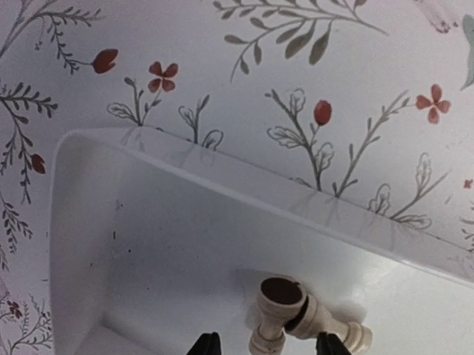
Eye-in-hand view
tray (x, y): 153,240
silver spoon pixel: Silver spoon not found.
